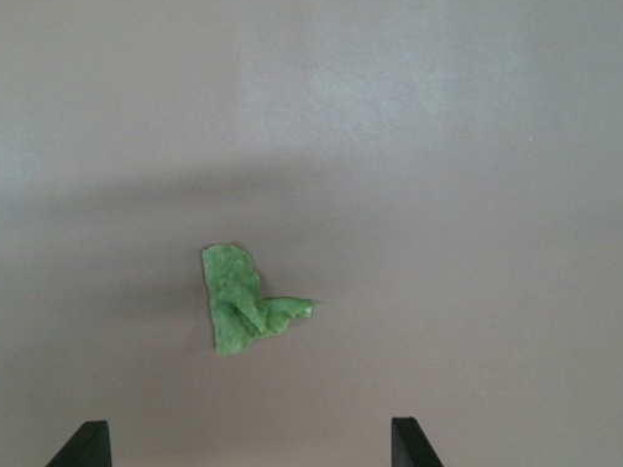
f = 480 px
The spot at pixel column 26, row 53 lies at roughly 435 mm from the camera.
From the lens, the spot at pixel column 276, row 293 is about 489 mm away.
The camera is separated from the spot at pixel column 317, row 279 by 488 mm.
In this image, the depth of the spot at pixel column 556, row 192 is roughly 481 mm.
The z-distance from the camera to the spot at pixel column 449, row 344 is 507 mm.
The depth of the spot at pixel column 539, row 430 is 531 mm.
